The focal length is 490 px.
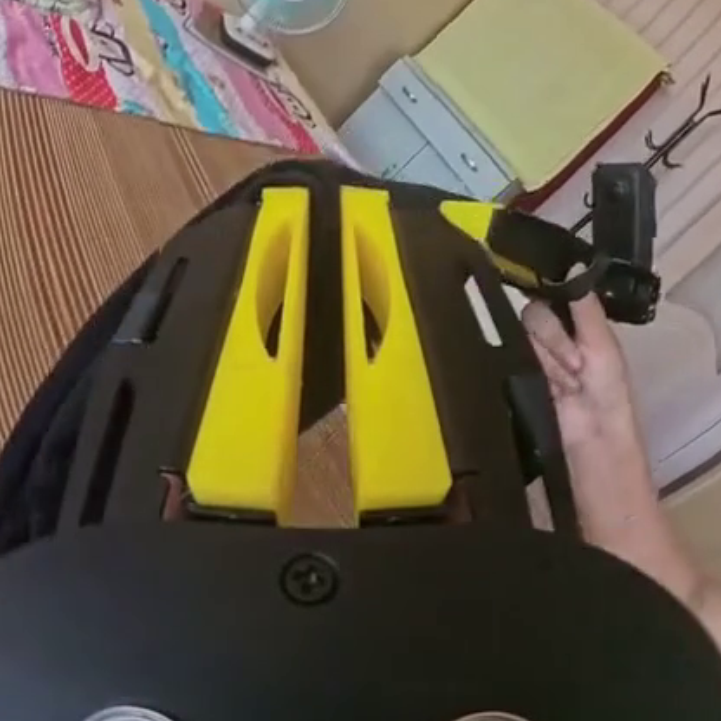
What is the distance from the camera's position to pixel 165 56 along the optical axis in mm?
1032

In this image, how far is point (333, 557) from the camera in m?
0.059

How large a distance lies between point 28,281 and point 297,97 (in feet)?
4.127

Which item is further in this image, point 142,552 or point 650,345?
point 650,345

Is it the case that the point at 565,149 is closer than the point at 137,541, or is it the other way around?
the point at 137,541

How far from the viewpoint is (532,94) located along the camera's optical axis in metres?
2.084

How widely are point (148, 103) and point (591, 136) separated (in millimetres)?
2025

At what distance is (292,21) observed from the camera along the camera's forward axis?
131.7 centimetres

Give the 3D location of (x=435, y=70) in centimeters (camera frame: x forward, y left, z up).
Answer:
(225.5, -42.4, 150.4)

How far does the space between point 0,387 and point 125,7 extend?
3.734ft

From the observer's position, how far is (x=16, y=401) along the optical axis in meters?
0.473

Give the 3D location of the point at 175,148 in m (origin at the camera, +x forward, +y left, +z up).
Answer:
(0.894, 0.386, 0.419)

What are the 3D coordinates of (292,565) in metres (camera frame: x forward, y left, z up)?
(0.059, 0.008, -0.026)

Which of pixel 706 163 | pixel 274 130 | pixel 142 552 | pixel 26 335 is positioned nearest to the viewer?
pixel 142 552

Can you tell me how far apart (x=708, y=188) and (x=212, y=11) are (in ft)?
8.305

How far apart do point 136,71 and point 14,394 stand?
830 mm

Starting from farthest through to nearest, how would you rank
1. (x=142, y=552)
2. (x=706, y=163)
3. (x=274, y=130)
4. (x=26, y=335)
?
(x=706, y=163) > (x=274, y=130) > (x=26, y=335) > (x=142, y=552)

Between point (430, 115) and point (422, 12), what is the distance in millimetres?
550

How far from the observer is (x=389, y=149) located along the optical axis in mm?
2352

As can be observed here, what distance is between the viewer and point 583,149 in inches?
82.37

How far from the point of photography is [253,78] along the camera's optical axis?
4.368 ft

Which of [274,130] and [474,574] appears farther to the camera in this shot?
[274,130]

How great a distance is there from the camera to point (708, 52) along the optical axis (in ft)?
6.260
